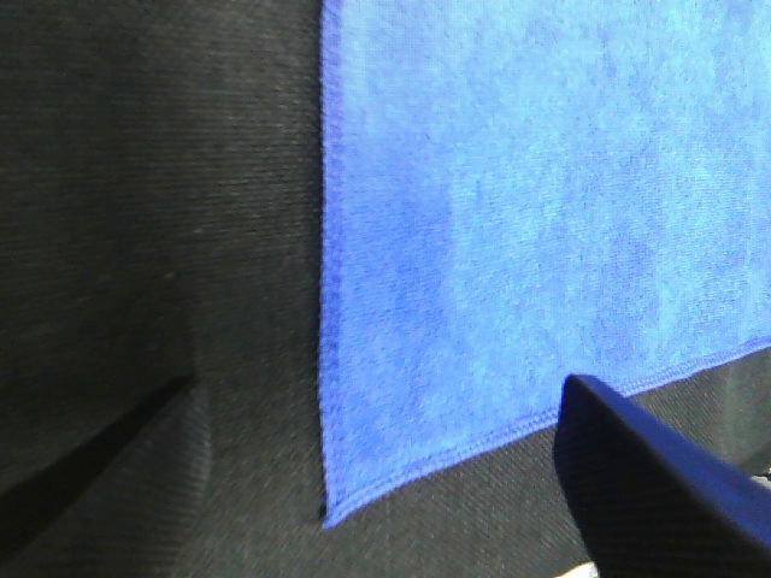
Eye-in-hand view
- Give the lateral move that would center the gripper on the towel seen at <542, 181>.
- right: 49 mm
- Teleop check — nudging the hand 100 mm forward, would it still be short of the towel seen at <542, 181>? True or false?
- false
